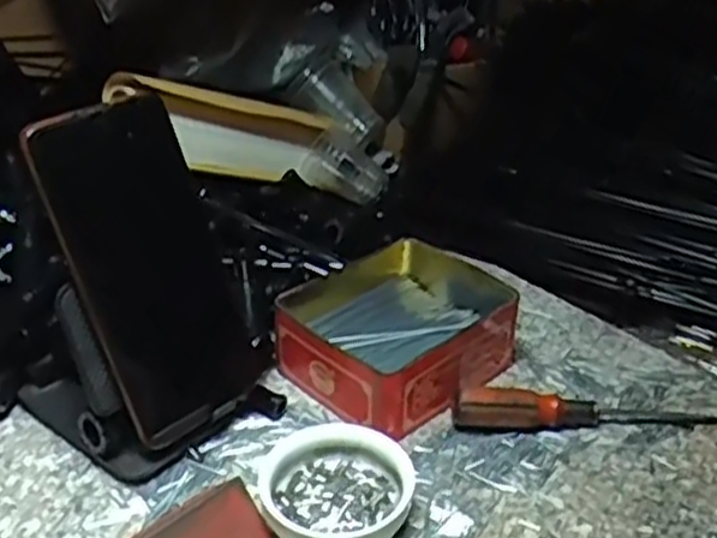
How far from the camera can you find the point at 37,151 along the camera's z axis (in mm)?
403

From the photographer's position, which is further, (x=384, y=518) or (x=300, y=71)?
(x=300, y=71)

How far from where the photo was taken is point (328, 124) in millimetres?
718

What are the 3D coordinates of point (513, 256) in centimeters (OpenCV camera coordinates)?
(11.5, -0.9, 63.4)

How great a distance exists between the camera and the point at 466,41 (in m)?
0.796

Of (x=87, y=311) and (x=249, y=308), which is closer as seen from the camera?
(x=87, y=311)

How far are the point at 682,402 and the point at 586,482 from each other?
9.4 cm

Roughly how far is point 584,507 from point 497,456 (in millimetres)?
53

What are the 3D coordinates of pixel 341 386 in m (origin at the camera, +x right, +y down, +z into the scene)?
(-0.009, 0.064, 0.475)

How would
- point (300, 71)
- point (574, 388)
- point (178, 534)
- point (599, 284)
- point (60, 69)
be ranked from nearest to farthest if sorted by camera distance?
point (178, 534), point (574, 388), point (599, 284), point (60, 69), point (300, 71)

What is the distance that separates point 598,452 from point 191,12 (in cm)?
43.8

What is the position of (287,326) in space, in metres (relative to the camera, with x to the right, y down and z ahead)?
(-0.040, 0.032, 0.492)

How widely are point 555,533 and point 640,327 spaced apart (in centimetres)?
24.7

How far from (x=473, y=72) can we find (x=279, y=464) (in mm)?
441

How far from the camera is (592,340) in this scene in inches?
21.77

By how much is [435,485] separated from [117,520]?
0.517 ft

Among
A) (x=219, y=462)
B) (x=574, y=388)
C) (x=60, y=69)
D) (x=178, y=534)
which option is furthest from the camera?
(x=60, y=69)

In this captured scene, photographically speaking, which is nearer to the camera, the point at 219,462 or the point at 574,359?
the point at 219,462

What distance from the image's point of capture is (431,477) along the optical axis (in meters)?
0.448

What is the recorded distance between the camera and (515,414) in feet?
1.543

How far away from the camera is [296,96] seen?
2.563 ft

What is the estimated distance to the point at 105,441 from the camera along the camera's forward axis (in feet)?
1.439

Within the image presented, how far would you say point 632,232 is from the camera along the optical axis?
623 mm
